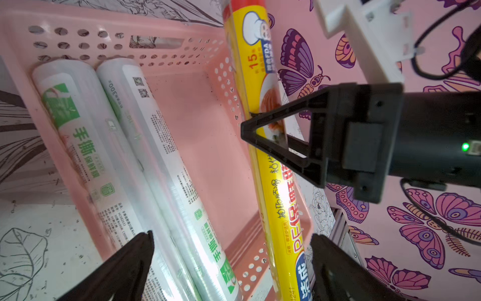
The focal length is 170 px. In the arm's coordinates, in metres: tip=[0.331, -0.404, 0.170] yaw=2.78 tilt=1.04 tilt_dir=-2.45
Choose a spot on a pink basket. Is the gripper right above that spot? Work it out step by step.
Pink basket: at (188, 72)
Where the gripper would land: (165, 233)
Offset right in the picture ≈ 0.018 m
Offset up in the picture ≈ 0.233 m
Picture right, in the arm's axes = (cos(yaw), sin(yaw)) = (cos(2.78), sin(2.78)) = (-0.935, 0.354)
Picture up, in the arm's axes = (-sin(yaw), cos(yaw)) = (-0.354, -0.935)
Move = offset right × picture right + offset up × picture up = 0.018 × (-0.935, 0.354) + 0.233 × (-0.354, -0.935) = (-0.099, -0.211) m
Goal = tip + move = (0.331, -0.404) + (-0.099, -0.211) = (0.232, -0.615) m
Distance to move = √((-0.099)² + (-0.211)²) = 0.233 m
Lined up (within 0.02 m)? 0.233 ≥ 0.02, so no
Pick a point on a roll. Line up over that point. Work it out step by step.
Roll: at (119, 72)
Where the gripper would land: (165, 233)
Offset right in the picture ≈ -0.071 m
Offset up in the picture ≈ 0.149 m
Picture right, in the arm's axes = (cos(yaw), sin(yaw)) = (cos(2.78), sin(2.78)) = (-0.935, 0.354)
Picture up, in the arm's axes = (-sin(yaw), cos(yaw)) = (-0.354, -0.935)
Move = offset right × picture right + offset up × picture up = -0.071 × (-0.935, 0.354) + 0.149 × (-0.354, -0.935) = (0.014, -0.164) m
Goal = tip + move = (0.331, -0.404) + (0.014, -0.164) = (0.345, -0.568) m
Distance to move = √(0.014² + (-0.164)²) = 0.165 m
Lined up already (within 0.02 m)? 0.165 ≥ 0.02, so no
